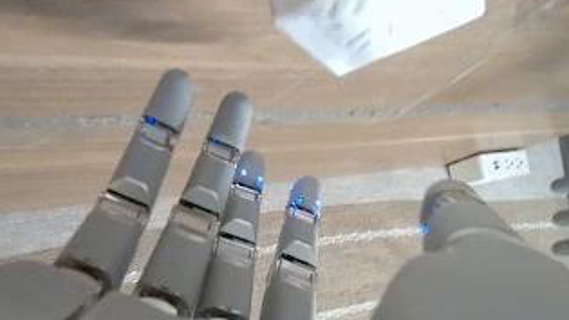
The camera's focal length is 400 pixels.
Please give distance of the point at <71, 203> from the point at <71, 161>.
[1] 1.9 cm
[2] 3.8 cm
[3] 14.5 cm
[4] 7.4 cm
3
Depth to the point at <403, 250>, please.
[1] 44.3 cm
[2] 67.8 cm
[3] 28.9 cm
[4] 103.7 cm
2
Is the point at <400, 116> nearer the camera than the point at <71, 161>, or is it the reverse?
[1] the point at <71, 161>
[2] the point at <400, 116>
1
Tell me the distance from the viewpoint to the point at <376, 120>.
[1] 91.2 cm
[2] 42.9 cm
2
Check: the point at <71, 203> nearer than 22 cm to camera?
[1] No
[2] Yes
1
